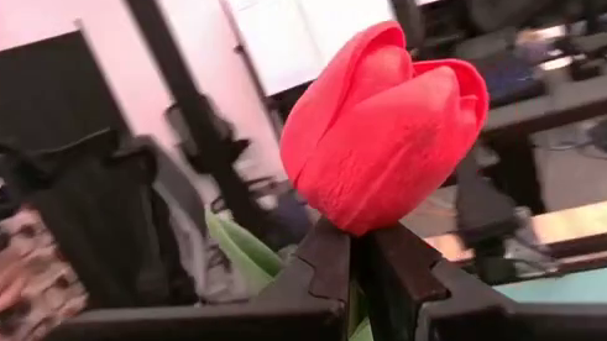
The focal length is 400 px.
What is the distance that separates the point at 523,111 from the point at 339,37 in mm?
2446

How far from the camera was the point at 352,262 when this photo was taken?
84 mm

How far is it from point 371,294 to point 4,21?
3.092 metres

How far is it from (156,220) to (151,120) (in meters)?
2.378

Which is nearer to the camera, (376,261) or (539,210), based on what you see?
(376,261)

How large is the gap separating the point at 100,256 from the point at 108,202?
1.003 feet

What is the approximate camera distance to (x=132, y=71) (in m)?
2.863

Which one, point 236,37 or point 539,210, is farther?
point 236,37

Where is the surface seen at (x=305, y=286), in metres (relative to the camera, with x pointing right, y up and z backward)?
(0.000, -0.018, -0.064)

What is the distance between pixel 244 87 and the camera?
136.13 inches

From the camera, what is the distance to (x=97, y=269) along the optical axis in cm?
231.5

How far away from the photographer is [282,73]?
3304mm

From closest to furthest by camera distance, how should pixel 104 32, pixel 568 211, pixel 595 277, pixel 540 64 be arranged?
pixel 595 277, pixel 568 211, pixel 540 64, pixel 104 32

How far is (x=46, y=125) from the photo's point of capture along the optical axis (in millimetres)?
2161

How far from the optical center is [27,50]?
2126 mm

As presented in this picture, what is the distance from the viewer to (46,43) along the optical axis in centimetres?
219.5

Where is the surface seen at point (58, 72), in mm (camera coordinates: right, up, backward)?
(-1327, 536, -2221)

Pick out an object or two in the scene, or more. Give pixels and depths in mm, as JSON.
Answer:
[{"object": "bright red tulip", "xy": [386, 124], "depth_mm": 85}]
